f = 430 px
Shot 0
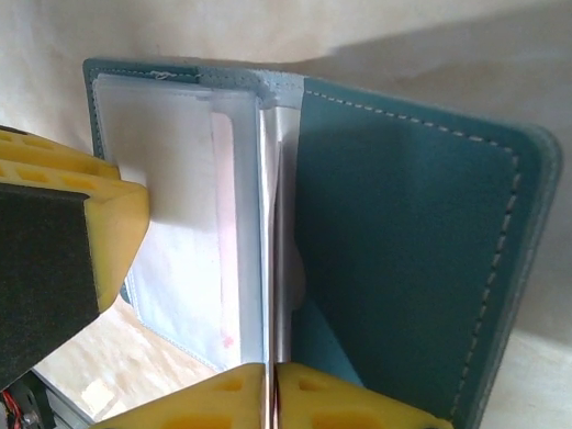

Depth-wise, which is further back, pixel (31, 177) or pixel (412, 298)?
pixel (31, 177)

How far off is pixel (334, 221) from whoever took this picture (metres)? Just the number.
0.098

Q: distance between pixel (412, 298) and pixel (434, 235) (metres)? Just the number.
0.015

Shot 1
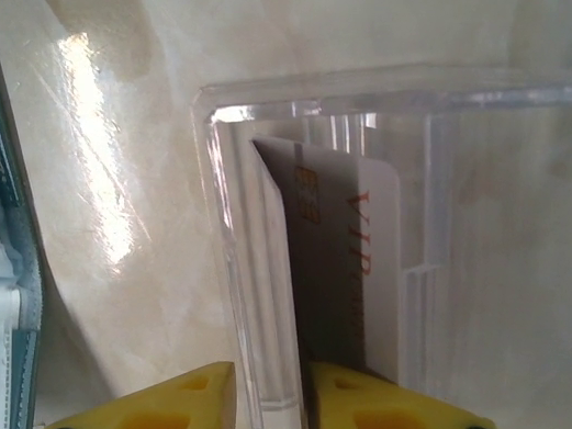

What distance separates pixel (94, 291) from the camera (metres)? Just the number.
0.141

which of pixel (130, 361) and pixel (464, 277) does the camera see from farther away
pixel (130, 361)

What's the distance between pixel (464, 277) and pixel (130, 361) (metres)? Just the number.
0.114

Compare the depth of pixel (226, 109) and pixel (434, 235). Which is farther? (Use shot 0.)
pixel (226, 109)

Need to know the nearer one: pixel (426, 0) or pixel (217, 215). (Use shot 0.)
pixel (426, 0)

